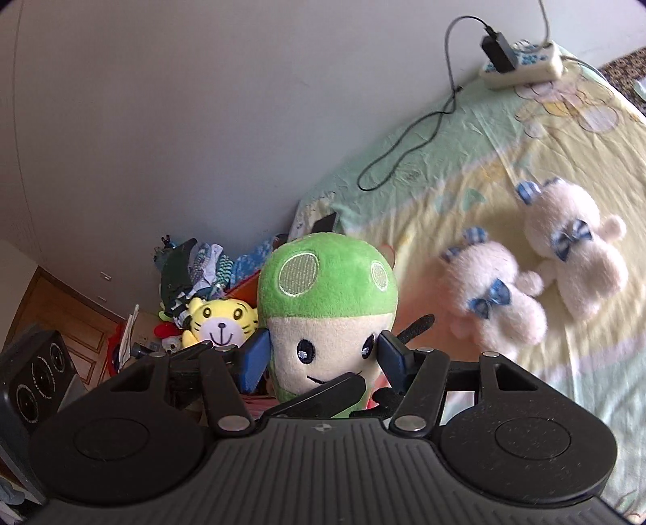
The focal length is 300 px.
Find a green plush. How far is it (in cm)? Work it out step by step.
Position in the image: (326, 288)
Endpoints: (258, 310), (386, 329)
Span in pixels = √((386 - 258)² + (329 - 310)²) = 129 px
True span ≈ 5.9 cm
Distance = focal length · true span / span in pixels = 300 · 5.9 / 129 = 13.7 cm
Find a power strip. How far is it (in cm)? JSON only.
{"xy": [539, 64], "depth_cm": 30.9}
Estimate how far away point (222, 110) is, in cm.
64.5
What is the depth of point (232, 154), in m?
0.758
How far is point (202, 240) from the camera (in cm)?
109.6
